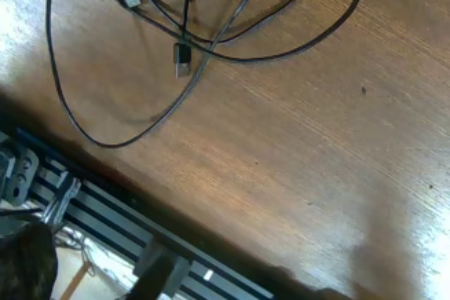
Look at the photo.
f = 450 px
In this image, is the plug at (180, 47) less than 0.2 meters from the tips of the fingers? No
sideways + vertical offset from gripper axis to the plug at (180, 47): Left: 0.079 meters, down: 0.056 meters
